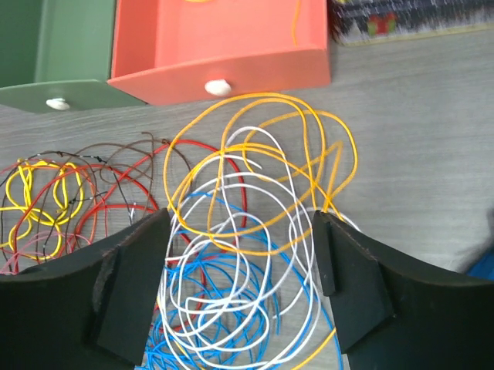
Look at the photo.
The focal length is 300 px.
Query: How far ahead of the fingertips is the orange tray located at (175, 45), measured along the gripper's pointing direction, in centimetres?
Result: ~23.1 cm
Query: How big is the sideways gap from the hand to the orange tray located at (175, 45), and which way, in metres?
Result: left: 0.074 m
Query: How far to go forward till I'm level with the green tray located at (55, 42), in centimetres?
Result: ~30.1 cm
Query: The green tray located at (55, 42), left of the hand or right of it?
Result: left
